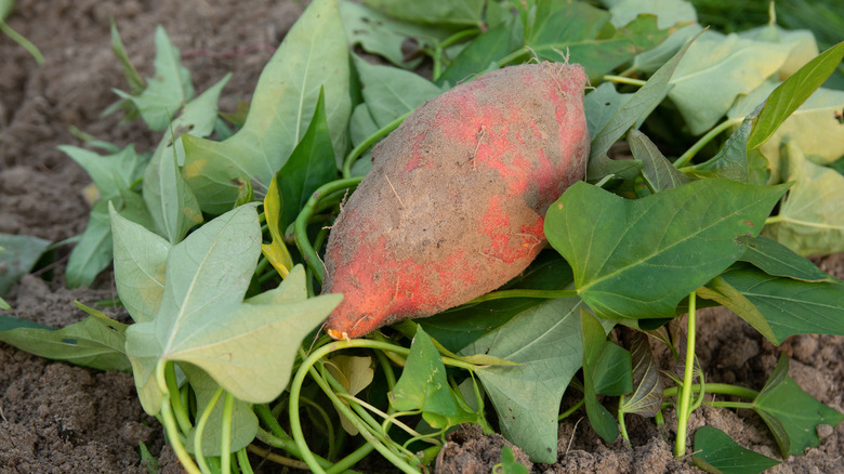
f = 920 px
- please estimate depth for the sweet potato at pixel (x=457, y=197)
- 41.0 cm
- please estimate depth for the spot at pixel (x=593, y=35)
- 51.8 cm
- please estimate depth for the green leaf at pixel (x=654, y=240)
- 39.9 cm
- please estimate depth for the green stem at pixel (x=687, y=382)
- 41.6 cm
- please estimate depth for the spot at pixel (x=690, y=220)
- 39.4 cm
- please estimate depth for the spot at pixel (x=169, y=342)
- 36.7 cm
